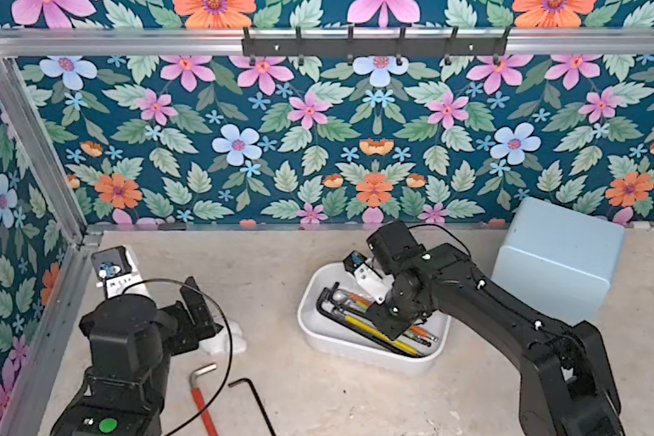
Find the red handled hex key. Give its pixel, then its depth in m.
(196, 393), 1.000 m
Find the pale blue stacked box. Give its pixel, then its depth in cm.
(567, 261), 95.7 cm
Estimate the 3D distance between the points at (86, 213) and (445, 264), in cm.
79.0
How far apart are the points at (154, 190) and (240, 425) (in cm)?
50.3
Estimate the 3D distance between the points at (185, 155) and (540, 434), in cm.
79.1
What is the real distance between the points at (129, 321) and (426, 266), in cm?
38.6
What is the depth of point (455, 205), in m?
1.230
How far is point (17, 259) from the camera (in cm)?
108.5
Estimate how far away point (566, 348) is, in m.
0.677
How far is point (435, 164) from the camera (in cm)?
115.7
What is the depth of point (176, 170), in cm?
115.8
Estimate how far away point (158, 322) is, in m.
0.585
